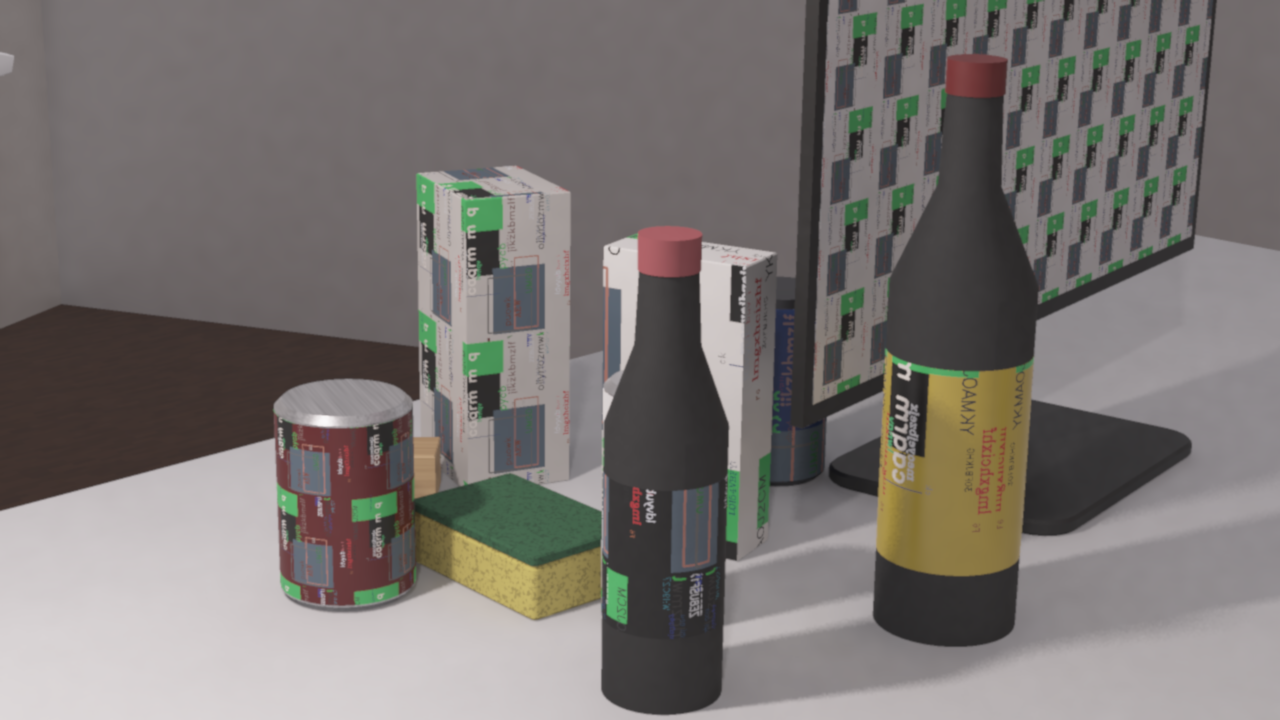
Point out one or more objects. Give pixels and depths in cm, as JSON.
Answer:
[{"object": "box", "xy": [495, 322], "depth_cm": 126.5}, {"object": "can", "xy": [345, 494], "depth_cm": 109.3}]

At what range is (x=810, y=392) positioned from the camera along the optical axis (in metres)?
1.121

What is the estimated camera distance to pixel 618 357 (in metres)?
1.196

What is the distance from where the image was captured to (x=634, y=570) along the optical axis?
0.985 metres

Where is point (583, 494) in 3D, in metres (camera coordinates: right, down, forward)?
(-0.035, 0.084, 1.294)

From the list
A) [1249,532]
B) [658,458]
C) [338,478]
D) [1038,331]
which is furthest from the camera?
[1038,331]

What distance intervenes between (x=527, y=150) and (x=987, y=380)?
327.9 centimetres

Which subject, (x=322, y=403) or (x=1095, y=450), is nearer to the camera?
(x=322, y=403)

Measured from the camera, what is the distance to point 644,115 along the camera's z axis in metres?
4.158

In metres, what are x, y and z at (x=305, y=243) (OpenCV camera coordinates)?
(-0.724, -0.252, 4.505)

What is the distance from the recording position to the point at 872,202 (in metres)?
1.136

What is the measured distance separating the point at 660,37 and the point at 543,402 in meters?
2.888

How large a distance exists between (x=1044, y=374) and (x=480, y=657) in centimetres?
64.0

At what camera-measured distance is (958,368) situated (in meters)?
1.040

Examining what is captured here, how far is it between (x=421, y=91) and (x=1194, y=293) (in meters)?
2.733

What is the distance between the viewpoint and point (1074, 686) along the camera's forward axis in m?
1.040

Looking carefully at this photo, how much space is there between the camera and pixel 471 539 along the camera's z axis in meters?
1.136

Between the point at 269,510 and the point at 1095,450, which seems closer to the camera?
the point at 269,510
